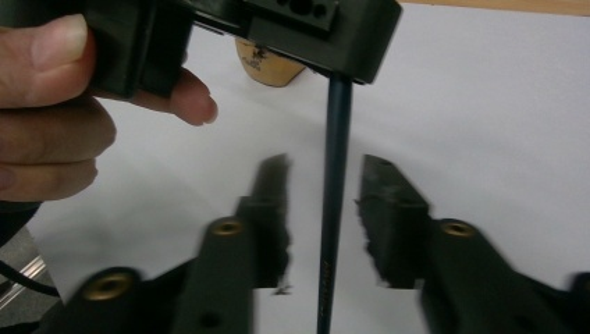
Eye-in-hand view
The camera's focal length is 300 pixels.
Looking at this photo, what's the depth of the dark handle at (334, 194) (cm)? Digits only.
8.1

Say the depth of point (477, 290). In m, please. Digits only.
0.056

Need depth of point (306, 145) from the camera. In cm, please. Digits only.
29.4

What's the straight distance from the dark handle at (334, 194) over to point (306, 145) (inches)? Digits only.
8.5

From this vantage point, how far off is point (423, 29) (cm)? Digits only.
35.4

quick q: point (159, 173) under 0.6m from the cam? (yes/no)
Yes

